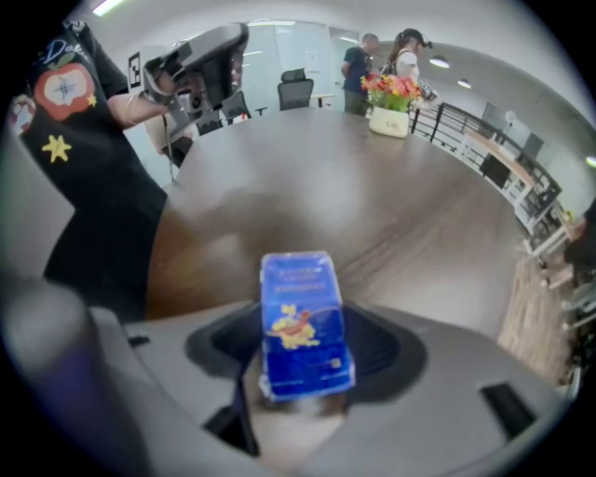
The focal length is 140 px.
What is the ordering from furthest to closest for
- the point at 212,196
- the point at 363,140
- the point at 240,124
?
the point at 240,124
the point at 363,140
the point at 212,196

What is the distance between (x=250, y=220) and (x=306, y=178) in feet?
0.392

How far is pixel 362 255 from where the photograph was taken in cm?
14.7

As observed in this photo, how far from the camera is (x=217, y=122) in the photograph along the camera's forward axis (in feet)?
6.244

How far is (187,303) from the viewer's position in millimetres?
129

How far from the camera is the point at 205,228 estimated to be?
0.189 m

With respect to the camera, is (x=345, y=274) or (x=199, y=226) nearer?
(x=345, y=274)

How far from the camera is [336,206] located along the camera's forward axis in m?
0.191

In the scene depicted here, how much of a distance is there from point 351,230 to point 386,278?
68 millimetres

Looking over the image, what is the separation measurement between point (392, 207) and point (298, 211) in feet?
0.451

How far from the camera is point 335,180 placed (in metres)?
0.226

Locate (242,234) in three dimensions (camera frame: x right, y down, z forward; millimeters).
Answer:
(-80, 0, 176)

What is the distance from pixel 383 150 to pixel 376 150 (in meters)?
0.019

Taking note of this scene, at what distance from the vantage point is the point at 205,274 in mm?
149

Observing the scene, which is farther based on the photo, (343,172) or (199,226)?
(343,172)

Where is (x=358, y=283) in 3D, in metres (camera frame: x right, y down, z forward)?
(0.055, 0.050, 0.131)

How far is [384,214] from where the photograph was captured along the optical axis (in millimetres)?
176
